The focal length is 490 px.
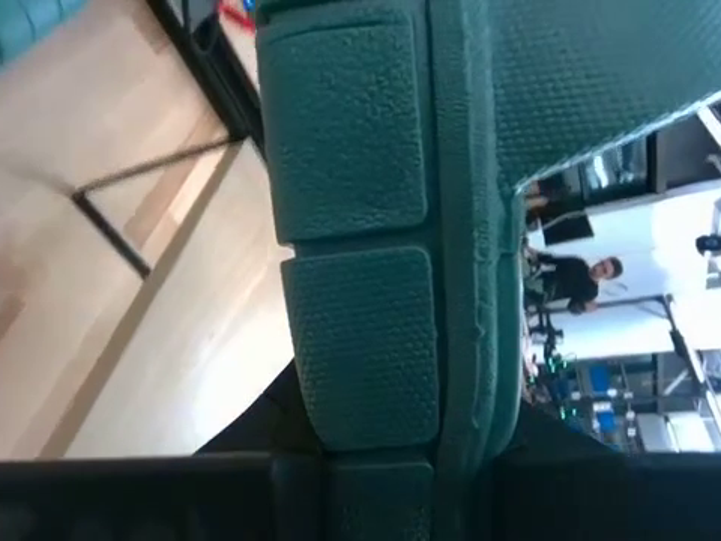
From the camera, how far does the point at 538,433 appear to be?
0.213 feet

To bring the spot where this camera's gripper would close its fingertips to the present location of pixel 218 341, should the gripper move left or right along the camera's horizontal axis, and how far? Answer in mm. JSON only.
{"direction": "left", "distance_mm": 73}

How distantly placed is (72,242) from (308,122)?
33.5 cm

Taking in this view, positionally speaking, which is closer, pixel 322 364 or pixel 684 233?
pixel 322 364

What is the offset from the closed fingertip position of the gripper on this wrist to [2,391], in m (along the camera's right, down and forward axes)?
(-0.213, 0.052, 0.163)

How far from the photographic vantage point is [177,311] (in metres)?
0.208

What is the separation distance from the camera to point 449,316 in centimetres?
6.3

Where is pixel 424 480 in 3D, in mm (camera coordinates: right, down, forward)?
(8, 27, 64)

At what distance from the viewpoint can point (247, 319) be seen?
0.835 ft

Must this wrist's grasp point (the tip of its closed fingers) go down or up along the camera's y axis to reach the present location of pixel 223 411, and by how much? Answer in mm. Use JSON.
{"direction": "down", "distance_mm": 47}

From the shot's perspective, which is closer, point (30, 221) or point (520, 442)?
point (520, 442)

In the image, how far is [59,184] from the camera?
1.085 feet

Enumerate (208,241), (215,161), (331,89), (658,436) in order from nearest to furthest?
(331,89) < (208,241) < (215,161) < (658,436)

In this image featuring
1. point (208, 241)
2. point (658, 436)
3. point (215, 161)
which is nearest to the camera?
point (208, 241)

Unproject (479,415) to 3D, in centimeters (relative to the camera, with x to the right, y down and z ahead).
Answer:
(1.5, 1.9, 6.4)

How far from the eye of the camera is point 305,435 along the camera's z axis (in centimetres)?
6.3

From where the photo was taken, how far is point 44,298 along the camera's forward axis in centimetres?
30.6

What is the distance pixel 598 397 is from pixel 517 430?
4463mm

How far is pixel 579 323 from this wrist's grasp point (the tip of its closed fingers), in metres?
4.405

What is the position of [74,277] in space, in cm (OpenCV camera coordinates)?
(-19.9, 0.5, 33.0)

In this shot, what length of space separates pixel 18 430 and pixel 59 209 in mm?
145

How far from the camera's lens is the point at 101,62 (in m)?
0.384

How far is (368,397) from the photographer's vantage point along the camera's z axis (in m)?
0.064

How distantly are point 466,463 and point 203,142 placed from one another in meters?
0.488

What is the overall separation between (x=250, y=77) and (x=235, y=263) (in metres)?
0.392

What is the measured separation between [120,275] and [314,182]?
354 millimetres

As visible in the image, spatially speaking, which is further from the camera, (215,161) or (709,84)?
(215,161)
